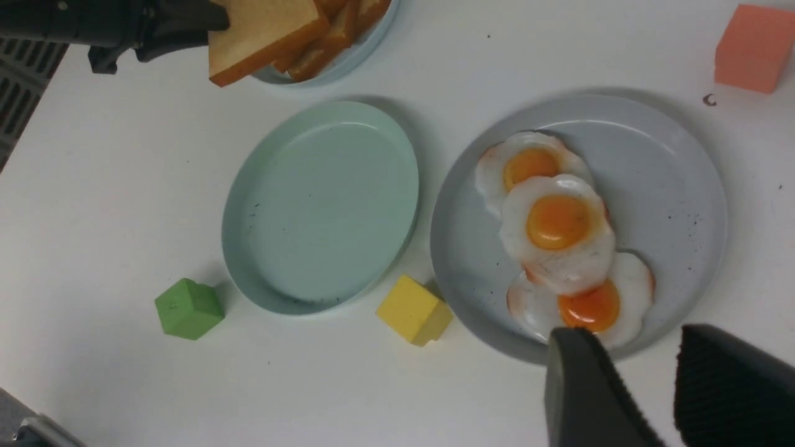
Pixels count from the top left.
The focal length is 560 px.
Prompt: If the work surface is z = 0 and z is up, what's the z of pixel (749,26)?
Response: It's 3.5 centimeters up.

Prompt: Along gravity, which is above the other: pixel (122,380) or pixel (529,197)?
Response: Pixel (529,197) is higher.

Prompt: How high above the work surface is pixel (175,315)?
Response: It's 3.7 centimeters up.

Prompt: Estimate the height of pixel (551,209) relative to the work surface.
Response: It's 2.5 centimeters up.

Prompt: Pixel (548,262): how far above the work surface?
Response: Its height is 2.0 centimeters.

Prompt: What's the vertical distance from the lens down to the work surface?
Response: It's 36.8 centimeters up.

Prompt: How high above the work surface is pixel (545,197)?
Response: Its height is 2.0 centimeters.

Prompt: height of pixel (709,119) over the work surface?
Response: It's 0.0 centimeters up.

